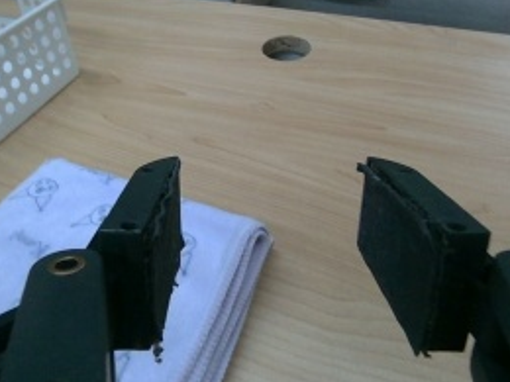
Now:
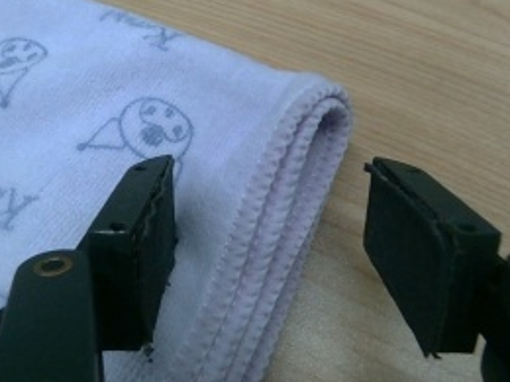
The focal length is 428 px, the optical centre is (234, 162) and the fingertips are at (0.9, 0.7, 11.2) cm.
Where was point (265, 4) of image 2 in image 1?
[228, 177]
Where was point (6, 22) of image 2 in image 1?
[100, 197]
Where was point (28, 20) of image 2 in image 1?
[111, 196]
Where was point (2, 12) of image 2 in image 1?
[98, 192]
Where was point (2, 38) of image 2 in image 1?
[99, 205]
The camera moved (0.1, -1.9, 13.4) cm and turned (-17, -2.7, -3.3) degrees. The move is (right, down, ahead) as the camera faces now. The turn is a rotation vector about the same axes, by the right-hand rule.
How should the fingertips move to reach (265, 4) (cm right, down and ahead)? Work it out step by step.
In image 1: (228, 177)
Lens distortion: small
Without the rotation = (228, 177) rotated by (17, 2.7, 3.3) degrees = (251, 48)
Disparity in y = 48 - 4 = 44 px
Pixels from centre = 48 - 162 = -114 px
Depth = (focal length * move down - pixels from centre * move ahead) / disparity = (428 * (-1.9) - (-114) * 13.4) / 44 = (-813.2 - (-1527.6)) / 44 = 714.4 / 44 = 16.2 cm
Right of the camera = (x - centre x) * depth / focal length = (265 - 234) * 16.2 / 428 = 1.2 cm
Down from the camera = (y - centre y) * depth / focal length = (4 - 162) * 16.2 / 428 = -6.0 cm
Offset = (right, down, depth) - fingertips = (1.2, -6.0, 16.2) - (0.9, 0.7, 11.2) = (0.3, -6.7, 5.0) cm
Would closing now pinch that exact spot? no
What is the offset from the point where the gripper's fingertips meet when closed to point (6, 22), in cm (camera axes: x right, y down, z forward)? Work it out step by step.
In image 1: (100, 197)
Lens distortion: small
Without the rotation = (100, 197) rotated by (17, 2.7, 3.3) degrees = (121, 62)
Disparity in x = 121 - 6 = 115 px
Pixels from centre = 121 - 234 = -113 px
Depth = (focal length * move right - pixels from centre * move ahead) / disparity = (428 * 0.1 - (-113) * 13.4) / 115 = (42.8 - (-1514.2)) / 115 = 1557 / 115 = 13.5 cm
Right of the camera = (x - centre x) * depth / focal length = (6 - 234) * 13.5 / 428 = -7.2 cm
Down from the camera = (y - centre y) * depth / focal length = (22 - 162) * 13.5 / 428 = -4.4 cm
Offset = (right, down, depth) - fingertips = (-7.2, -4.4, 13.5) - (0.9, 0.7, 11.2) = (-8.1, -5.1, 2.3) cm
Would closing now pinch that exact spot? no
